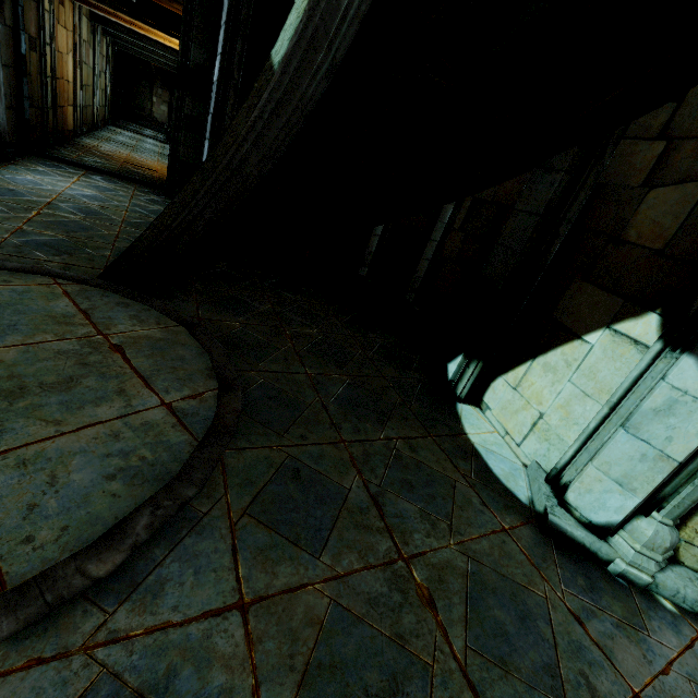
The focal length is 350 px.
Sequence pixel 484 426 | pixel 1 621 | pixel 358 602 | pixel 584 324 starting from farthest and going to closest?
pixel 484 426, pixel 584 324, pixel 358 602, pixel 1 621

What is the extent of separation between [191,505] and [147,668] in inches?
27.5

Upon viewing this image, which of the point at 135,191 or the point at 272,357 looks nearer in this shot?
the point at 272,357

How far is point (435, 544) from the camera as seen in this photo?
2.22 meters

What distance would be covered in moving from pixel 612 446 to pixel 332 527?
2.03m

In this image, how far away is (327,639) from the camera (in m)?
1.58

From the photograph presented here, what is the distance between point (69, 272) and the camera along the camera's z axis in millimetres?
3605

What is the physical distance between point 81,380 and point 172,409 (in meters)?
0.65

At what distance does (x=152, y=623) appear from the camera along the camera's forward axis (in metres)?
1.43

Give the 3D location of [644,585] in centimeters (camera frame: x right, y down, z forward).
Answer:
(206, 165, 244)

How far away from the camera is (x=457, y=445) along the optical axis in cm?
326

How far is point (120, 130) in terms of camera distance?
1795 centimetres

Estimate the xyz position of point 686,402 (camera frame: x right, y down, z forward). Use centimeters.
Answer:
(210, 34, 218)

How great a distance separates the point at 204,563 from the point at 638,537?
9.35ft

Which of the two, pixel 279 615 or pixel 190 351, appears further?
pixel 190 351

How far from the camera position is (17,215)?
14.6 ft

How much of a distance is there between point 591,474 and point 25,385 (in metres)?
3.93

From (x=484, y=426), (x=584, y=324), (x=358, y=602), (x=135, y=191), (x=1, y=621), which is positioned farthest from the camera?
(x=135, y=191)

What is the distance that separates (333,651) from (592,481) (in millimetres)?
2154

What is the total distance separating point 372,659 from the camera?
61.9 inches

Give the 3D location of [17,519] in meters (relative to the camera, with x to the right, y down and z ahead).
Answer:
(-1.50, 0.78, 1.59)

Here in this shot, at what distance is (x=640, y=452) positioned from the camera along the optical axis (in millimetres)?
2355

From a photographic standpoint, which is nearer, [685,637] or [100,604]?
[100,604]
